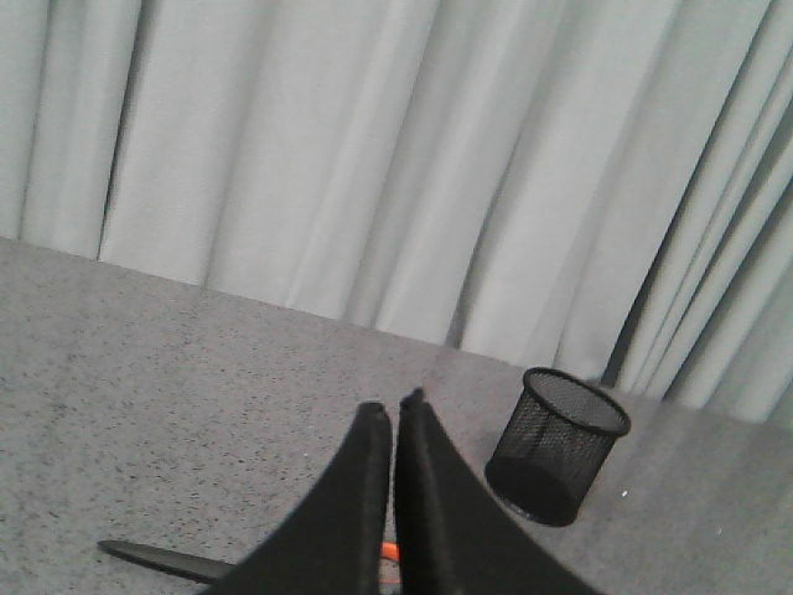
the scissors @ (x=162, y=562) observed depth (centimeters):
33
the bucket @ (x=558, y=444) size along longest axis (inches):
5
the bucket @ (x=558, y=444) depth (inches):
18
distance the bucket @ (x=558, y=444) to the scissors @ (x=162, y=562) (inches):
11
